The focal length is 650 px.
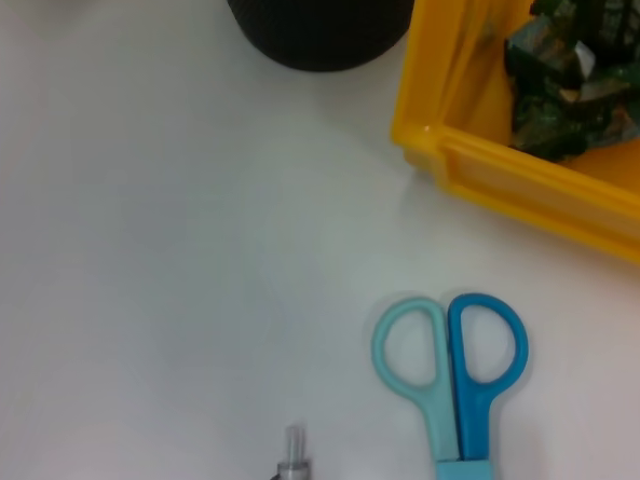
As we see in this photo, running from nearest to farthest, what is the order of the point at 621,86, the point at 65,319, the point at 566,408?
1. the point at 621,86
2. the point at 566,408
3. the point at 65,319

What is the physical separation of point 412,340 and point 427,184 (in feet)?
0.188

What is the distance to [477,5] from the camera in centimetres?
17.3

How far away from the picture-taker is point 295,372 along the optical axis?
0.232m

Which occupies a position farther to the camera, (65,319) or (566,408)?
(65,319)

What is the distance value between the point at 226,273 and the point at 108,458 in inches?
3.02

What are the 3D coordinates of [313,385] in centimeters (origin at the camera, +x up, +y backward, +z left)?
(-5.1, -23.0, 0.2)

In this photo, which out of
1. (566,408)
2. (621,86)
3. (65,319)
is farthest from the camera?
(65,319)

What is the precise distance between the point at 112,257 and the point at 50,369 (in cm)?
4.7

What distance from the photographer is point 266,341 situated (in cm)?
23.6

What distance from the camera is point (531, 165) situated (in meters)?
0.175

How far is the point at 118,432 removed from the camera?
0.237 metres

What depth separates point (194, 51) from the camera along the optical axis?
0.267 m

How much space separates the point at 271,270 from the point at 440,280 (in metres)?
0.062

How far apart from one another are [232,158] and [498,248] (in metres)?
0.106

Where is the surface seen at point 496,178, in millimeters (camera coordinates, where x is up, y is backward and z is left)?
(18, -189, -51)

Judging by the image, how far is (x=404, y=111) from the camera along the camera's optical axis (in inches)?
6.88

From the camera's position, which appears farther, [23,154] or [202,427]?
[23,154]

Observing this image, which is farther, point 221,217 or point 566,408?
point 221,217

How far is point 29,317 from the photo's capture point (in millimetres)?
252

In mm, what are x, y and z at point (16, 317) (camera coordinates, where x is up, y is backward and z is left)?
(-29, -252, 115)

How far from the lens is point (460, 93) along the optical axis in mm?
203
